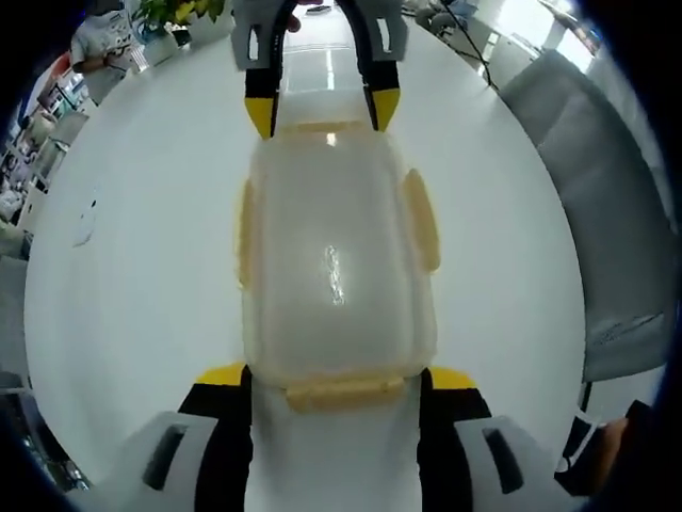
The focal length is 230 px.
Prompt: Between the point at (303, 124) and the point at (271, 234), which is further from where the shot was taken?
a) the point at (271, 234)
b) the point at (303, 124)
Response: b)

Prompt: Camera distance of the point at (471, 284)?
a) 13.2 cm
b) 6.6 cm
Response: a)

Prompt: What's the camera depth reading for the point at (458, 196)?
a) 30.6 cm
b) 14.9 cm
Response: b)

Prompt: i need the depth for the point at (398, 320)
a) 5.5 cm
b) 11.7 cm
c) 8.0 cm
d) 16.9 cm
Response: b)

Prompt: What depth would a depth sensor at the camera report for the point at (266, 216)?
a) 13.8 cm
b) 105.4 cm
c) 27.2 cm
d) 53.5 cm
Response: a)

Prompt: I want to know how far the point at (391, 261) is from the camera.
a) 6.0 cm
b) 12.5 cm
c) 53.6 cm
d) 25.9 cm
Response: b)

